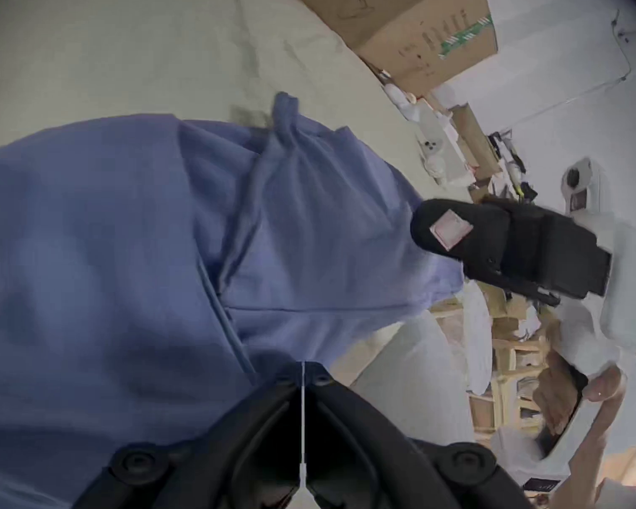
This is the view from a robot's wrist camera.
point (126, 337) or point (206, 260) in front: point (126, 337)
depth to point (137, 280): 80 mm
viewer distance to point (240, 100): 161 mm
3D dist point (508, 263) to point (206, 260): 162 mm
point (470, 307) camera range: 494 mm
